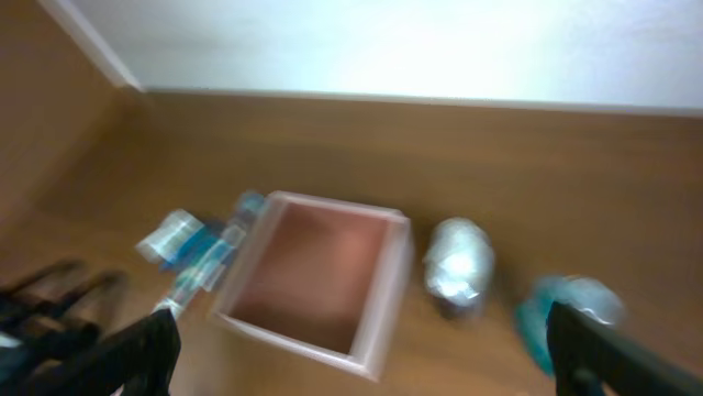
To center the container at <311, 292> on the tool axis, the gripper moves 2.2 in left and 10.9 in down.
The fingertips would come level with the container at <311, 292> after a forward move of 13.8 in.
